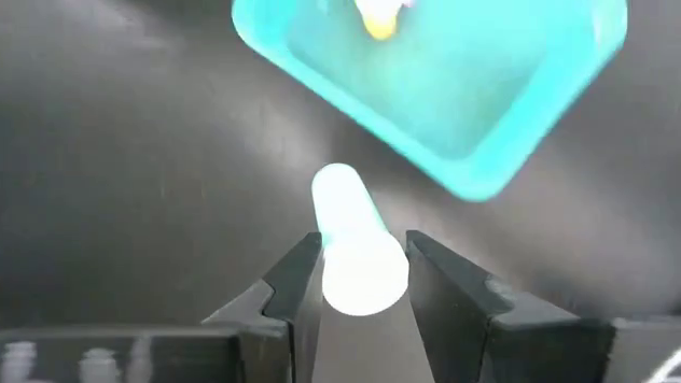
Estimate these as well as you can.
How far is the slim whitish bottle at (356, 241) from me, looking through this camera? A rough figure will do. Tell me briefly.
Answer:
Depth: 9 cm.
How far is the point at (575, 172) from me, looking through this camera? A rough figure will do. Tell me briefly.
Answer:
Depth: 25 cm.
How far is the point at (345, 265) from me, looking through this camera? A rough figure will do. Tell me briefly.
Answer:
Depth: 9 cm.
How far is the point at (588, 281) from me, looking through this camera? A rough figure will do. Tell me briefly.
Answer:
Depth: 26 cm.
How far is the point at (80, 220) from me, looking through this camera? A rough figure will do. Tell me briefly.
Answer:
Depth: 32 cm.
